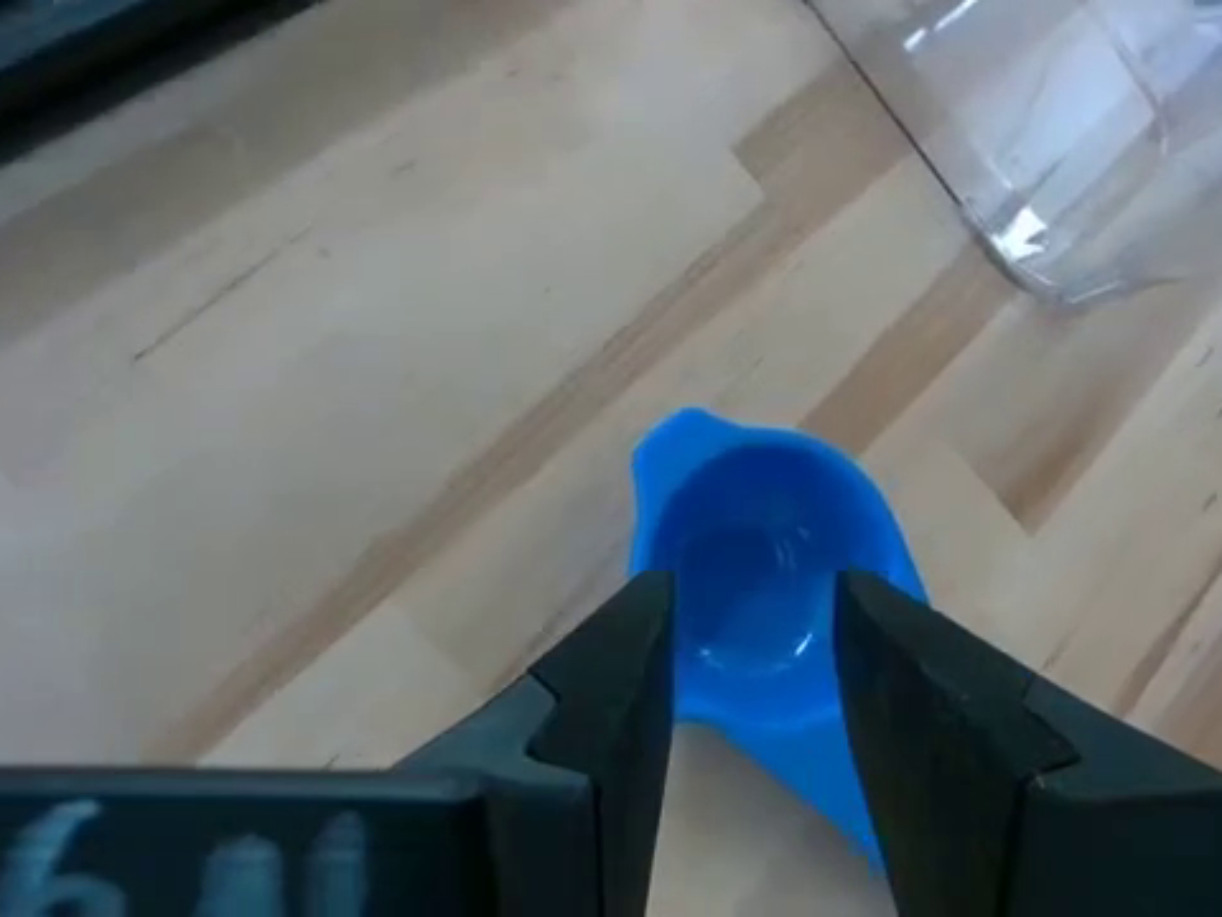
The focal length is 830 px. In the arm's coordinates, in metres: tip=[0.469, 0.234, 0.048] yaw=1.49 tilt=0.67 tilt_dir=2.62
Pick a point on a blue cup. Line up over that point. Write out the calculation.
Blue cup: at (762, 513)
Going straight down, the gripper lands at: (659, 628)
Error right in the image ≈ 0.015 m
Error up in the image ≈ 0.020 m
Image right, in the arm's axes = (cos(yaw), sin(yaw)) = (cos(1.49), sin(1.49)) = (0.081, 0.997)
Image up, in the arm's axes = (-sin(yaw), cos(yaw)) = (-0.997, 0.081)
Move = error right × image right + error up × image up = 0.015 × (0.081, 0.997) + 0.020 × (-0.997, 0.081) = (-0.019, 0.017) m
Goal = tip + move = (0.469, 0.234) + (-0.019, 0.017) = (0.450, 0.251) m
Distance to move = √((-0.019)² + 0.017²) = 0.025 m
Lined up to begin with (within 0.02 m)? 0.025 ≥ 0.02, so no
